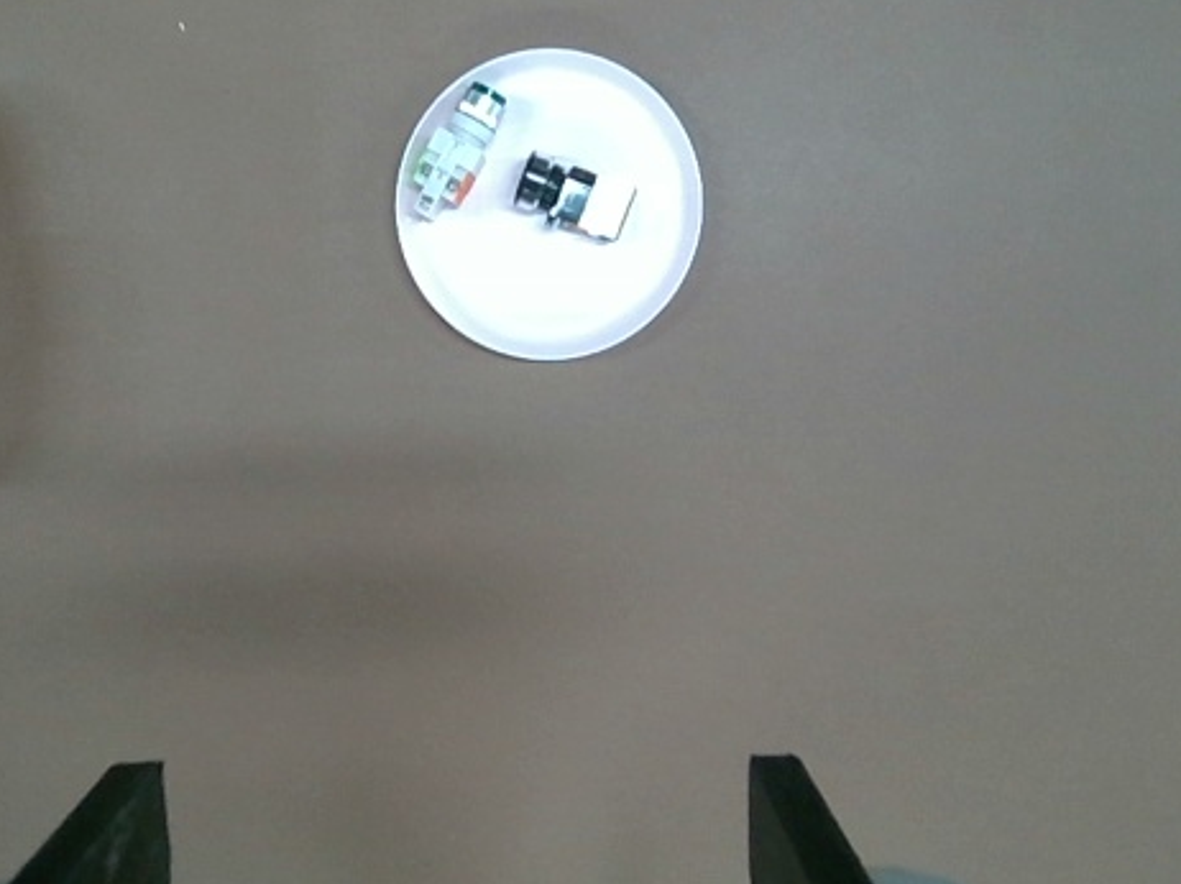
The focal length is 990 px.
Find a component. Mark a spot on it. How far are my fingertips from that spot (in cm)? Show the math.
Where the fingertips would meet: pixel (457, 777), depth ≈ 16.4 cm
Component: pixel (451, 159), depth ≈ 57.7 cm
Ahead = object depth − fingertip depth = 57.7 − 16.4 = 41.3 cm
Right of the fingertips ≈ -3.1 cm
Down from the fingertips ≈ -21.0 cm
Distance = √(ahead² + right² + down²) = √(41.3² + (-3.1)² + (-21.0)²) = 46.4 cm
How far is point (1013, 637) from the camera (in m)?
0.64
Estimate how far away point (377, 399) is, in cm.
63.2
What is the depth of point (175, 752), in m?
0.67
